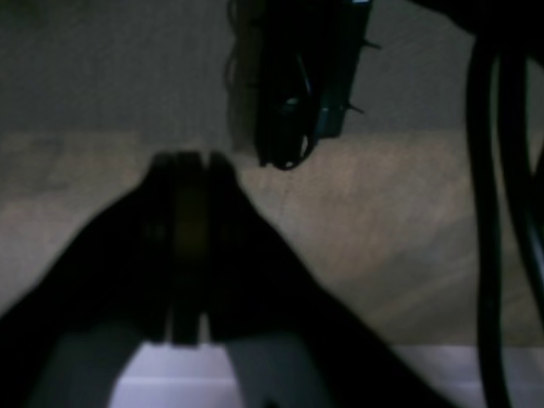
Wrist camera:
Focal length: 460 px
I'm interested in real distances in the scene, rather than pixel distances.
pixel [409, 40]–pixel [133, 149] distance - 482mm.
pixel [122, 159] camera range - 790mm.
viewer distance to pixel [133, 149] - 781mm.
